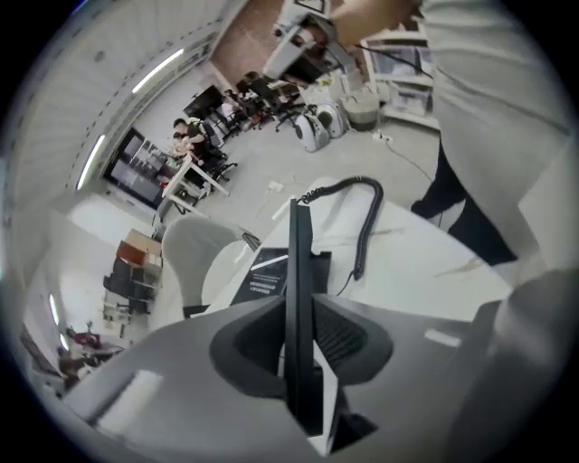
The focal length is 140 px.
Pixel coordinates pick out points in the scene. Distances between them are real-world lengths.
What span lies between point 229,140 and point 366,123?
4.148 meters

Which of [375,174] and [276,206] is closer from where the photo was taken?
[375,174]

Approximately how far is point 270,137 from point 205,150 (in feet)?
4.018

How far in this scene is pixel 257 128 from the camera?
2.961 meters

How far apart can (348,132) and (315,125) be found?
0.482 metres

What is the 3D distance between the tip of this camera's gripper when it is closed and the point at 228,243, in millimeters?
585

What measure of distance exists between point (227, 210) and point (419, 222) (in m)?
1.990

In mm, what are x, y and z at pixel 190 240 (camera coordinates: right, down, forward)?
(-464, 51, 532)

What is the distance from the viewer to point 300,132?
1.380 meters

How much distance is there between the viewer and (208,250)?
59.9 centimetres

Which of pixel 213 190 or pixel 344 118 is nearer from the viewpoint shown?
pixel 344 118

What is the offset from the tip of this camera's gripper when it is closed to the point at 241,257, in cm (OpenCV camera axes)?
(-24.2, 7.1, 47.9)

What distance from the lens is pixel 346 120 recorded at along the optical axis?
1.344 metres

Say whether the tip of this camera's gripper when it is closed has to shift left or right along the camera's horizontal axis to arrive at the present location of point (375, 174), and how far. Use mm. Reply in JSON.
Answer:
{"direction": "right", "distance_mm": 734}

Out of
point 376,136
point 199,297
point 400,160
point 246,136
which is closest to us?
point 199,297

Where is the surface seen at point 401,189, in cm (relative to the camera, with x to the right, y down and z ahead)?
(88.0, -32.9, 91.1)

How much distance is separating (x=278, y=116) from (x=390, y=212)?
10.248 ft

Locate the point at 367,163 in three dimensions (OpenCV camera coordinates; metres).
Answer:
(0.726, -0.647, 1.146)

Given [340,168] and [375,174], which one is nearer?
[375,174]

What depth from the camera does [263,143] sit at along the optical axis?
2313 mm

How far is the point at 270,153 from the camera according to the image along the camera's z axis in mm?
1994

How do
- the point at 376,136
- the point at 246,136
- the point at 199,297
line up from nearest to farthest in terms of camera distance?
the point at 199,297 → the point at 376,136 → the point at 246,136

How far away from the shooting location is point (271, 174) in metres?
1.692

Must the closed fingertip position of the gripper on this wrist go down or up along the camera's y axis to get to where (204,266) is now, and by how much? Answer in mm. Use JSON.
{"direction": "down", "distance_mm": 133}

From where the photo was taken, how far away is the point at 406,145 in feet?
3.379

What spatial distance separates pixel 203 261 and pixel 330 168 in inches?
53.29

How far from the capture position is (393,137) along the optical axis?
1132 millimetres
